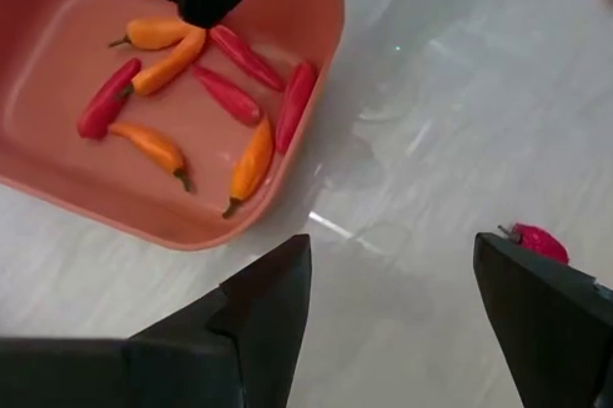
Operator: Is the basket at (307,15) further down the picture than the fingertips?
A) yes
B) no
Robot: B) no
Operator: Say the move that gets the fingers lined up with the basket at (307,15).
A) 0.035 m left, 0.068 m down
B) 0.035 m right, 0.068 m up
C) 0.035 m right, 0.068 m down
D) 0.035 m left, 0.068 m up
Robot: D) 0.035 m left, 0.068 m up
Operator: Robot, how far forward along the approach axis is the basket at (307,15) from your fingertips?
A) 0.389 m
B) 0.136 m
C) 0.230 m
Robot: B) 0.136 m
